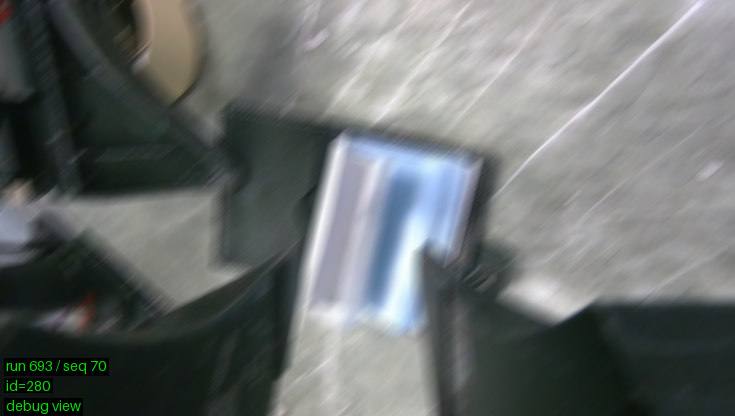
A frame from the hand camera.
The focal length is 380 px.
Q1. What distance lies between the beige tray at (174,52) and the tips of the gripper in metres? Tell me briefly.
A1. About 0.208 m straight-line.

